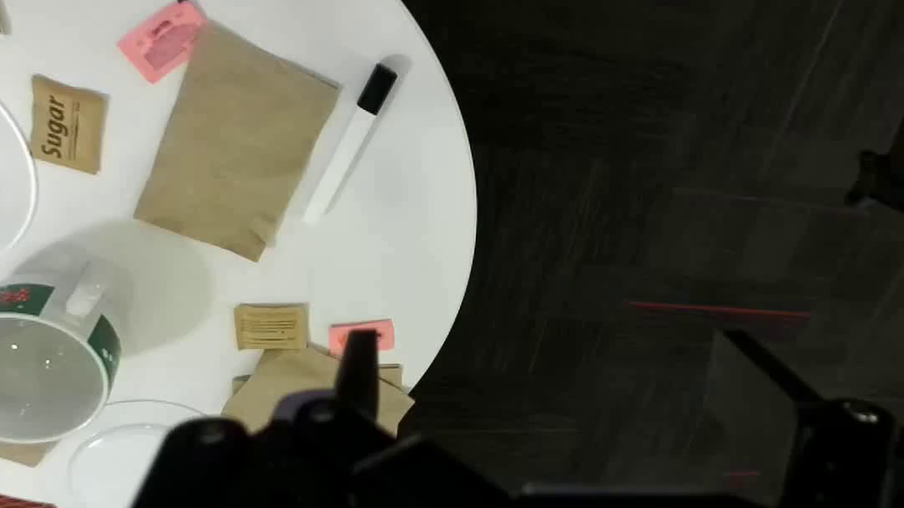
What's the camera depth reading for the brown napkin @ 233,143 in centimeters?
48.3
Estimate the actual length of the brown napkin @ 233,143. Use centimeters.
16.4
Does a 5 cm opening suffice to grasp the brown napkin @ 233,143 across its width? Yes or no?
No.
